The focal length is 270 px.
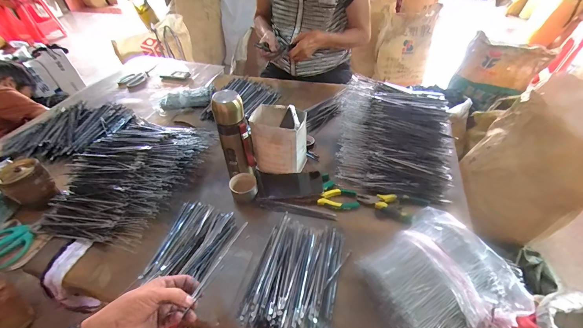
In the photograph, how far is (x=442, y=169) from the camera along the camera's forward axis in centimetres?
64.0

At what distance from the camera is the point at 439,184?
2.064 ft

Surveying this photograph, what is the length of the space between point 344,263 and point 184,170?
42.7cm

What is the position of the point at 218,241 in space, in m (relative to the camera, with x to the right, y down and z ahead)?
(-0.150, 0.159, 0.554)

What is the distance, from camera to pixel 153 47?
4.409 ft

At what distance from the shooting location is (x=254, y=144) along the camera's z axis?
0.643 m

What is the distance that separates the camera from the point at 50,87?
1591 mm

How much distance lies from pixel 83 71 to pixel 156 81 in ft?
5.822

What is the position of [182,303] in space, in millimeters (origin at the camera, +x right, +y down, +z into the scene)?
(-154, 196, 381)

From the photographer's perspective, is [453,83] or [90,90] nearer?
[90,90]

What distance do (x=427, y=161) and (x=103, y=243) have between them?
73.6cm

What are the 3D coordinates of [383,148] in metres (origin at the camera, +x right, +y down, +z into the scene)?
(0.221, -0.038, 0.647)

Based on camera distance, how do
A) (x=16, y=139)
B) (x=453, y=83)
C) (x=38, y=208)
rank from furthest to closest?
(x=453, y=83)
(x=16, y=139)
(x=38, y=208)

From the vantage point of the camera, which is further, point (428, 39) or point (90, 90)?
point (428, 39)

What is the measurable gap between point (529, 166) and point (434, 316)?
2.498 feet

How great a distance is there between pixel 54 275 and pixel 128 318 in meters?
0.296

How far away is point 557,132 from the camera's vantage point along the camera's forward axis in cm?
76.4

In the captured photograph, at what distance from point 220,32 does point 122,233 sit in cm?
215.2

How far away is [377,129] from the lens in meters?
0.658

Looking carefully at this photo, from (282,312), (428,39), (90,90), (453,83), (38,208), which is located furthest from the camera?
(428,39)

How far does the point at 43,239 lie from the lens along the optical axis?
0.567 meters

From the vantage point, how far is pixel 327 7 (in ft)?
3.306

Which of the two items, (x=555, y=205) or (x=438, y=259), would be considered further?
(x=555, y=205)
